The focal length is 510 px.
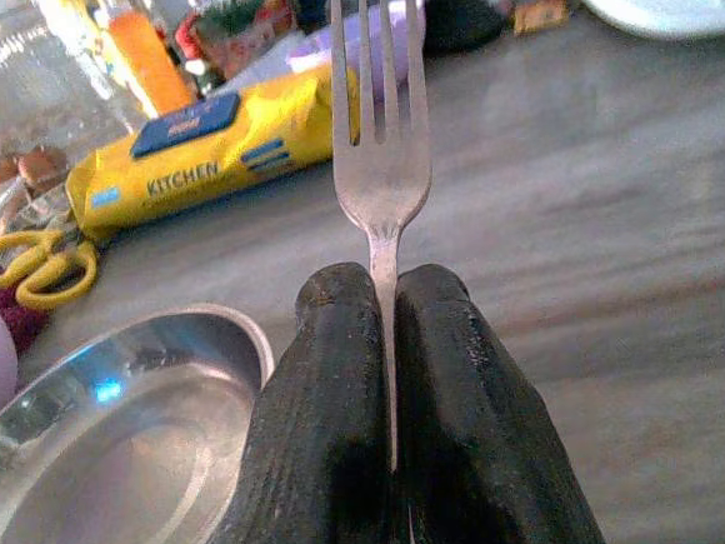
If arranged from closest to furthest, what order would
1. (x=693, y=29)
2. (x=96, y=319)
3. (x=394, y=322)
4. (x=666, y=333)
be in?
(x=394, y=322) → (x=666, y=333) → (x=693, y=29) → (x=96, y=319)

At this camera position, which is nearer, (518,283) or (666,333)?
(666,333)

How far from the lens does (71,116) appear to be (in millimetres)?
684

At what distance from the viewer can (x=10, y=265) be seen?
34.6 centimetres

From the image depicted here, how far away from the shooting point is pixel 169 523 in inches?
6.85

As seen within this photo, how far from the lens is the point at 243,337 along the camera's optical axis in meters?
0.200

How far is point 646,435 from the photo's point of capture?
0.458 feet

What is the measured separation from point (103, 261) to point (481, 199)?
12.01 inches

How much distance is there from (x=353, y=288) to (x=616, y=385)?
0.369ft

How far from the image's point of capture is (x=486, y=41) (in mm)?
471

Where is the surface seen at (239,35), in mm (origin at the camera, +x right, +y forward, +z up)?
(-122, 497, 234)

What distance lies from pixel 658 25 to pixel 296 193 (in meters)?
0.245

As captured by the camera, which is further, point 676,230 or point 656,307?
point 676,230

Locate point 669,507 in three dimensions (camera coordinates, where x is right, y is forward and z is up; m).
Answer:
(0.075, 0.124, -0.058)

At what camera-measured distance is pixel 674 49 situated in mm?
317

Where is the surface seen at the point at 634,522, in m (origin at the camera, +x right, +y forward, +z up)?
(0.067, 0.125, -0.062)

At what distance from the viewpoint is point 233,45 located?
50.1 cm

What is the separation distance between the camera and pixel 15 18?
2.052ft

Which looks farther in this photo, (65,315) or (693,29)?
(65,315)

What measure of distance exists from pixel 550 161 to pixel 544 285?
98mm

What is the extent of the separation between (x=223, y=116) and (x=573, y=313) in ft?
0.989

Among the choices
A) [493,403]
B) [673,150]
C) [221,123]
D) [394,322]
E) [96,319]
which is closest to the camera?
[493,403]

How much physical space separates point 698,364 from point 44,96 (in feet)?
2.627
